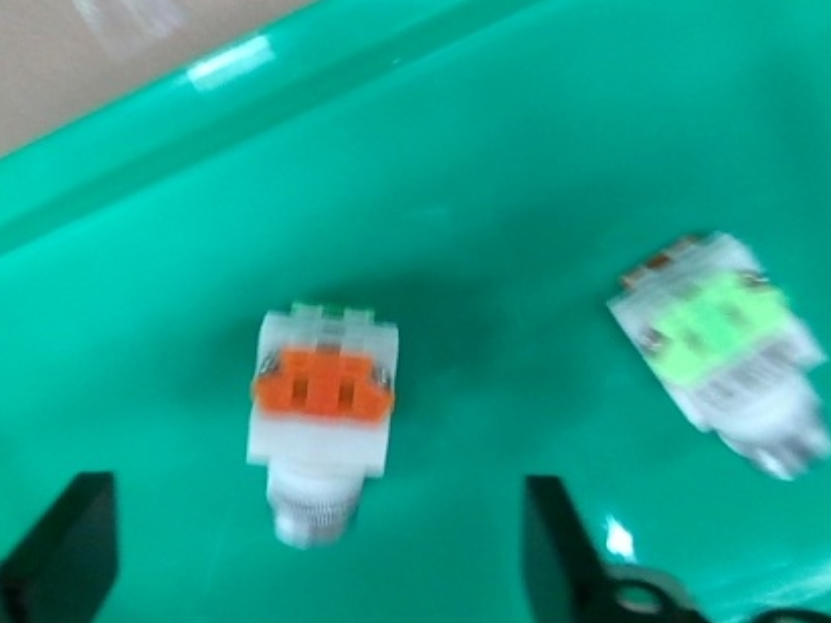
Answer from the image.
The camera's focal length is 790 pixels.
i need the depth for the orange-faced button seen at (x=320, y=413)
Answer in inches. A rough figure will do. Digits only. 8
